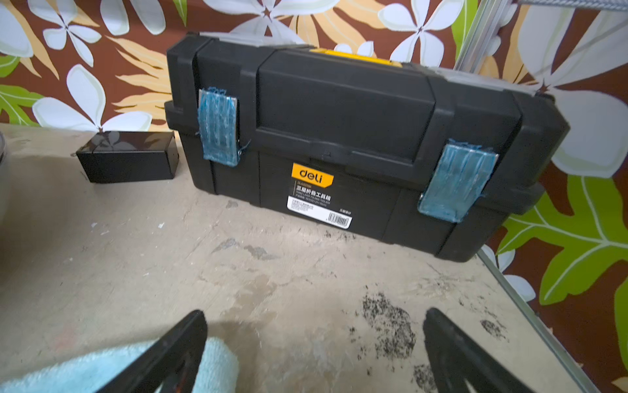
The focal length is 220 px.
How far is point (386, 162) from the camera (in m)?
0.221
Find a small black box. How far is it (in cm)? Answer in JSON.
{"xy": [121, 156], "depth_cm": 30.2}
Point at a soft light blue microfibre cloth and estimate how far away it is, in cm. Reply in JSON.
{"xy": [83, 374], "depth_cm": 12.2}
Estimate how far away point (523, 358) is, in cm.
20.3
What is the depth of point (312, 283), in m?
0.235
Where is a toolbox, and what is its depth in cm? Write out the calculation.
Position in the image: (406, 153)
Edges: (168, 101), (540, 185)
Size in pixels = sqrt((540 - 168)**2 + (185 - 101)**2) = 381 px
Actual size ~ 40.3 cm
Distance from the camera = focal length * actual size / size in pixels = 220 * 40.3 / 381 = 23.3 cm
